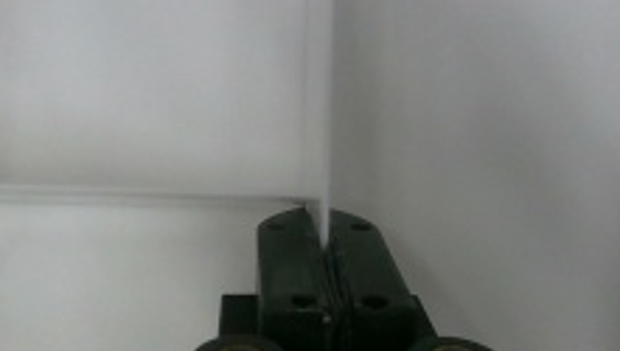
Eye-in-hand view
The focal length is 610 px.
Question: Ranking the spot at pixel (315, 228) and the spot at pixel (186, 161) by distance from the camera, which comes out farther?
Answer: spot at pixel (186, 161)

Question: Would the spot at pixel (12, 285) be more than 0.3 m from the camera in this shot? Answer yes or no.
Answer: No

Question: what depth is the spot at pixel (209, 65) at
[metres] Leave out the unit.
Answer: 0.165

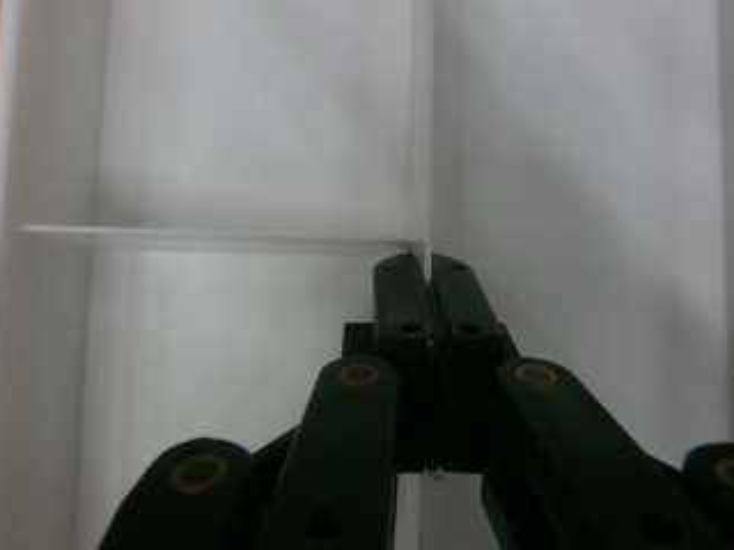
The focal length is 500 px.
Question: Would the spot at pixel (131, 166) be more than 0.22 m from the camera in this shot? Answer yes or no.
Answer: No

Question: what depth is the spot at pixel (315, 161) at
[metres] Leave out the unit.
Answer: 0.142

